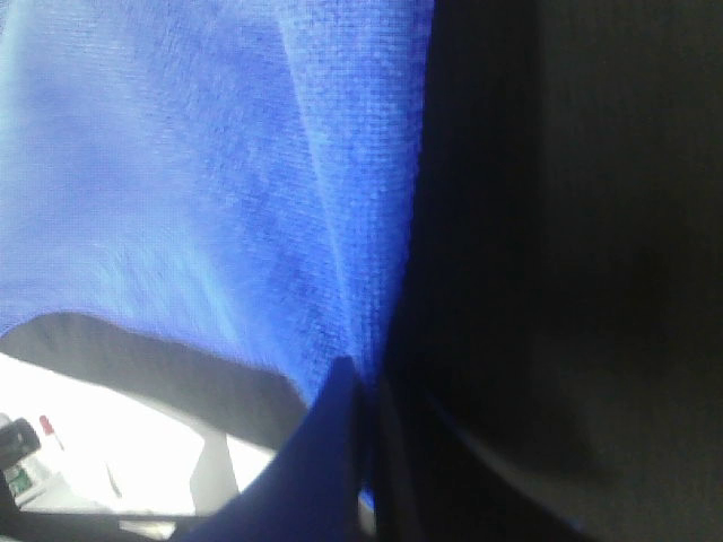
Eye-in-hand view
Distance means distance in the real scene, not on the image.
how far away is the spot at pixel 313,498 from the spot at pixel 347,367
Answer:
about 1.6 in
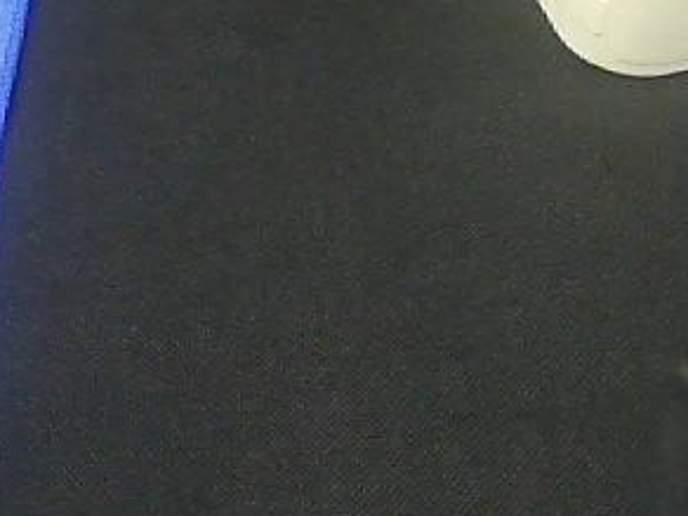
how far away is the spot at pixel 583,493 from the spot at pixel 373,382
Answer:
about 2.6 in
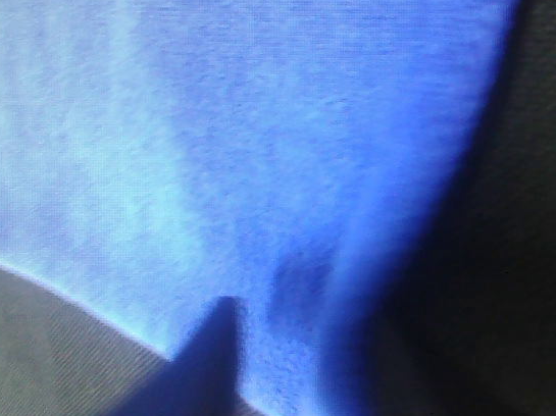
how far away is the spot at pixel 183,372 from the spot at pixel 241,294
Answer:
about 2.1 in
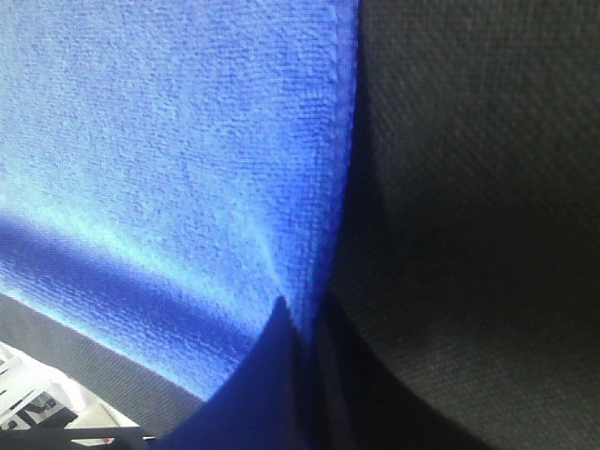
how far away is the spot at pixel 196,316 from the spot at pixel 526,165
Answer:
about 4.2 in
